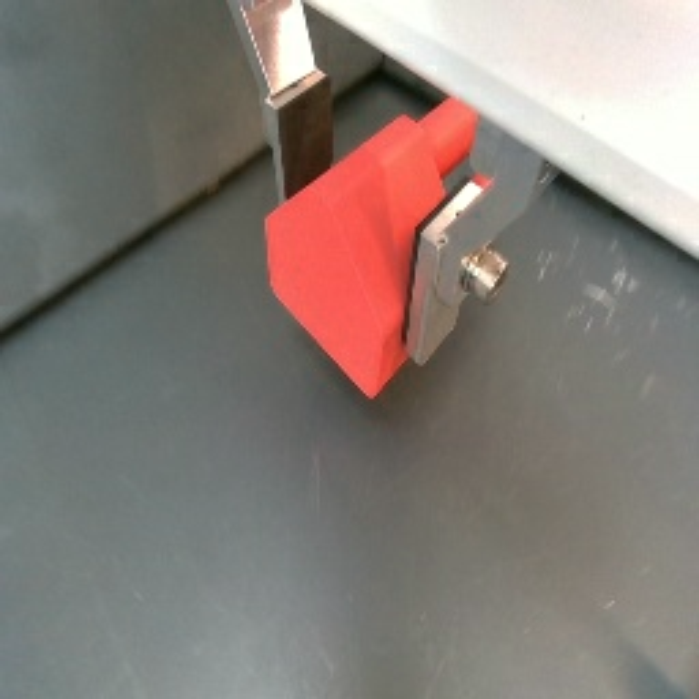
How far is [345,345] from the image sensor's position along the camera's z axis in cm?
13.9

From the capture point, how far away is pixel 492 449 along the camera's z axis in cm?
15.8

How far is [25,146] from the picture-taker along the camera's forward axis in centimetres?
18.9

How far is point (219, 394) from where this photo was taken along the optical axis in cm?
17.5

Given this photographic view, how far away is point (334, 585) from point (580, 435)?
0.10m

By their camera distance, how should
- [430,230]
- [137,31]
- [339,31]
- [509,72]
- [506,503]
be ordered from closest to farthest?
1. [509,72]
2. [430,230]
3. [506,503]
4. [137,31]
5. [339,31]

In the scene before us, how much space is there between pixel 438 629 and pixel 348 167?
108 millimetres

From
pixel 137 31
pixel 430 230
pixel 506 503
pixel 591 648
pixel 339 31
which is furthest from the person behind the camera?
pixel 339 31

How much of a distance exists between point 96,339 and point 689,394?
24.9 cm

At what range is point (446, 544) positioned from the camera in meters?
0.14

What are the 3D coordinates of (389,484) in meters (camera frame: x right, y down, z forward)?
(0.017, 0.037, 0.154)

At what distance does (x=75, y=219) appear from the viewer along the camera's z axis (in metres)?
0.20

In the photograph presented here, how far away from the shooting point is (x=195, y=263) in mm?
213

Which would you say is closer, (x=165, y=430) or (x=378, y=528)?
(x=378, y=528)

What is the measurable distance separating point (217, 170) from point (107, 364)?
0.10 metres

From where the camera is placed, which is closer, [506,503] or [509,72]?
[509,72]

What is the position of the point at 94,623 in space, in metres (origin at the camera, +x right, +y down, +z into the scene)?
(-0.079, 0.066, 0.136)

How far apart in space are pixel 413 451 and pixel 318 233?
0.07 m

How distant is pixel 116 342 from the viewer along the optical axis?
0.627 ft

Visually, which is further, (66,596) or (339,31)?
(339,31)

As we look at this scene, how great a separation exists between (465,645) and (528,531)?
0.04 metres

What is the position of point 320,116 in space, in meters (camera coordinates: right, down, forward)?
(-0.007, -0.058, 0.140)

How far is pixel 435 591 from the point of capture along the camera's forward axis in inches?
5.35
